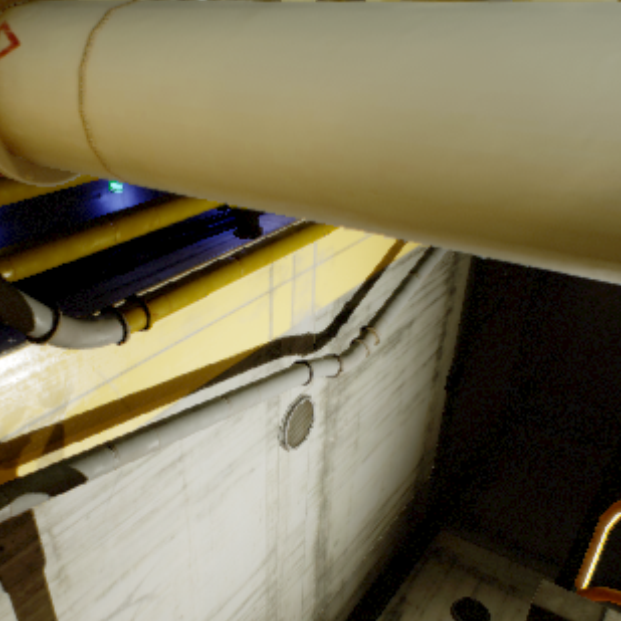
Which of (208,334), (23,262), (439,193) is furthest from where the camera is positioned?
(208,334)

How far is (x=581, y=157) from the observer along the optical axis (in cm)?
123

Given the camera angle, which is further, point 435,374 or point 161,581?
point 435,374

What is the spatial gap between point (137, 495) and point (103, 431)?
3.34ft

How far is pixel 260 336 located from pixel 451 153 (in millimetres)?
6318

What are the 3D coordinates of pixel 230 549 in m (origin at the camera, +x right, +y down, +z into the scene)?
(-1.10, 3.24, 8.20)

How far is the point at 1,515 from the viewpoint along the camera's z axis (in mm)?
4233

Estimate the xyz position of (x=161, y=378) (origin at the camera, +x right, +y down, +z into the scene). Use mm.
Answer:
(-1484, 700, 6206)

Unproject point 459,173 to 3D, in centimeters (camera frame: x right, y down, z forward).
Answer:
(28, -25, 136)

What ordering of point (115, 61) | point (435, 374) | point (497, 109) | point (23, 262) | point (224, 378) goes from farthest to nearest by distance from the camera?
point (435, 374), point (224, 378), point (23, 262), point (115, 61), point (497, 109)

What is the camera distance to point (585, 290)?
2861 centimetres

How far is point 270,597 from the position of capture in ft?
31.8

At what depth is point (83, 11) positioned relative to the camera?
6.37 ft

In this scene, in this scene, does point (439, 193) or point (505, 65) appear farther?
point (439, 193)

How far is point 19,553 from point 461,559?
41.9ft

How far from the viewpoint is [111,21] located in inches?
73.1

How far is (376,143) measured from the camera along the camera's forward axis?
1.43m

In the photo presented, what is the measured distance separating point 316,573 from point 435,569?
5.16m

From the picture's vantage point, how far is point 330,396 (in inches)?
381

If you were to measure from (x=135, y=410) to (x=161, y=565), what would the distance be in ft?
7.17

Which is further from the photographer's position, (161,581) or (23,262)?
(161,581)

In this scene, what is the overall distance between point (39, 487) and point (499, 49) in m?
4.36

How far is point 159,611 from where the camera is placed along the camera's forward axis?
7109mm
